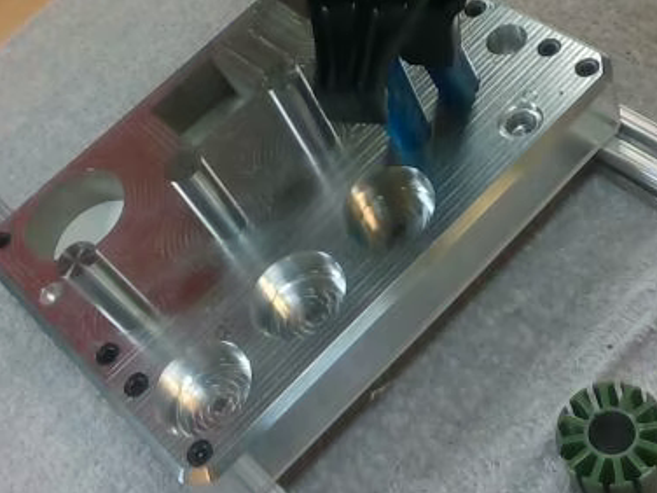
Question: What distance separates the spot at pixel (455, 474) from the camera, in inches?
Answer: The depth is 16.0 inches.

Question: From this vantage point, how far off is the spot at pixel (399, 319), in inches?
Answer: About 16.1 inches from the camera.

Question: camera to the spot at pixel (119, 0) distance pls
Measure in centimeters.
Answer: 63.4 centimeters from the camera.

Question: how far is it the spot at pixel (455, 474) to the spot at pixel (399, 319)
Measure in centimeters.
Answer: Straight line: 6.3 centimeters.

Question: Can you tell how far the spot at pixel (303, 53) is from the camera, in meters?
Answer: That's 0.485 meters.

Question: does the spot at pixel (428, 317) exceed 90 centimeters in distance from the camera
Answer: no

